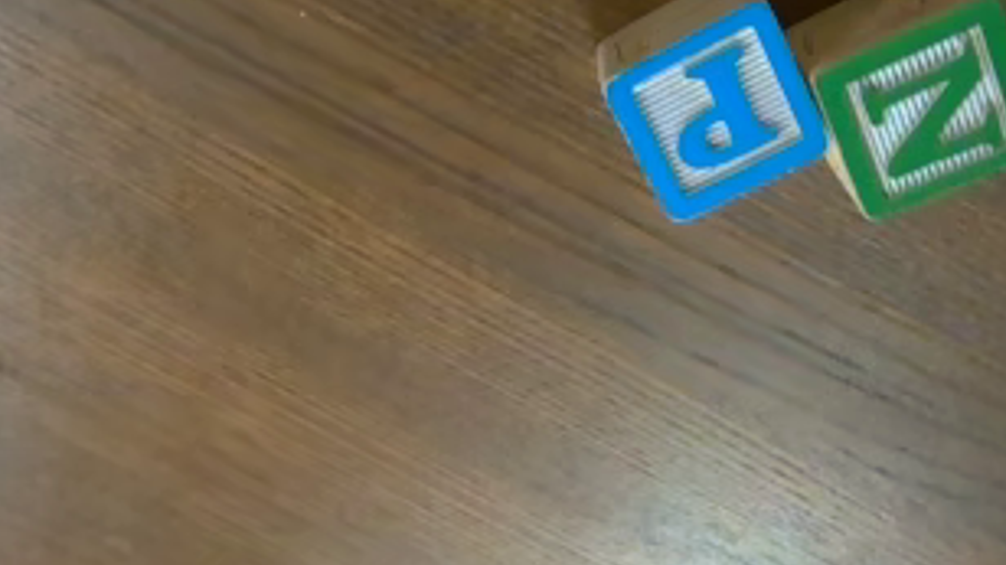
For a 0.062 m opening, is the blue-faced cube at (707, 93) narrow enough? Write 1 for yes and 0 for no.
1
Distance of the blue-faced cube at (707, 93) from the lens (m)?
0.180 m
